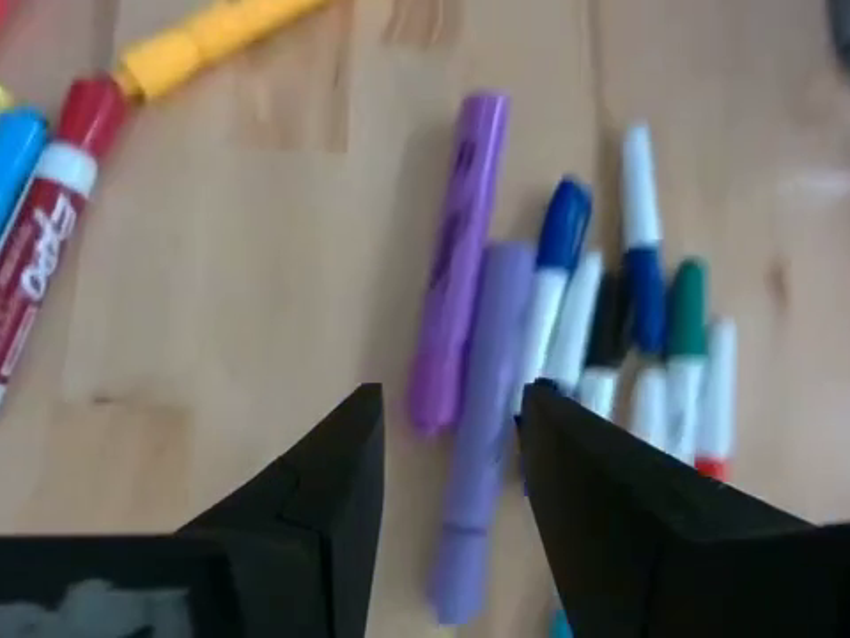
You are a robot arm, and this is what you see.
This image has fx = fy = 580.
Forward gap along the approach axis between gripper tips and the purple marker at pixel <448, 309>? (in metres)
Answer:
Approx. 0.088 metres.
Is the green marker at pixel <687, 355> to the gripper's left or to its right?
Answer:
Right.
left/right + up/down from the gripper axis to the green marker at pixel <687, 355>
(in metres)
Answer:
Right 0.086 metres, then down 0.026 metres.
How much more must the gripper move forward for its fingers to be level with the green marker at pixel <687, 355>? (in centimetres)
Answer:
Approx. 8.8 centimetres.
